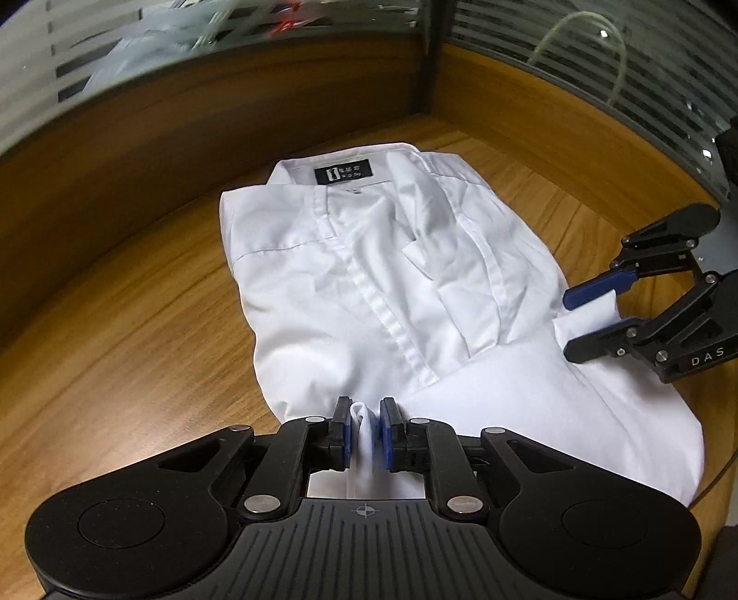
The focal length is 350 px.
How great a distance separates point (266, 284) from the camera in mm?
199

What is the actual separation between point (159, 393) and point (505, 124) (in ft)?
1.424

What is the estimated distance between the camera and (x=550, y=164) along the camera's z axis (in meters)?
0.337

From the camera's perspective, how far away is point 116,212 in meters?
0.221

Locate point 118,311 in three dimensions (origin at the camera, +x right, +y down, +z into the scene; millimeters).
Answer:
(-185, -6, 216)

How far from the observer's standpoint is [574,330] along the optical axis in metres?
0.195

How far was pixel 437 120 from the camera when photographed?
402 mm

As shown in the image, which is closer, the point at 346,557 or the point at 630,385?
the point at 346,557

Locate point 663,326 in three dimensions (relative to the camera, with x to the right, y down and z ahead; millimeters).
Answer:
(153, 4, 129)

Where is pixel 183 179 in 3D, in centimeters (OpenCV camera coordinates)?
(-15.4, -11.9, 25.2)

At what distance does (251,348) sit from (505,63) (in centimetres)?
39.6

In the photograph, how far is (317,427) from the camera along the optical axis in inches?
4.07

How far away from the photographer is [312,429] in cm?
10.2

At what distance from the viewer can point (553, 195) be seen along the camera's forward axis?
0.343m

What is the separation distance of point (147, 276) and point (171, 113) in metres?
0.128

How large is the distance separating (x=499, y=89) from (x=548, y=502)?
418 mm

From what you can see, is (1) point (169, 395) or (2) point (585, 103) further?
(2) point (585, 103)

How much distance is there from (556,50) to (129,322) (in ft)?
1.558

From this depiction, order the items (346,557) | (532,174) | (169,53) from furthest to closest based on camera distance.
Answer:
(532,174) → (169,53) → (346,557)

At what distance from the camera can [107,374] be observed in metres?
0.187

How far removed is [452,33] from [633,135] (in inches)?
9.27

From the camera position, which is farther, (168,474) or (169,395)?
(169,395)

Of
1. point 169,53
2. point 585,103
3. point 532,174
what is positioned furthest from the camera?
point 532,174
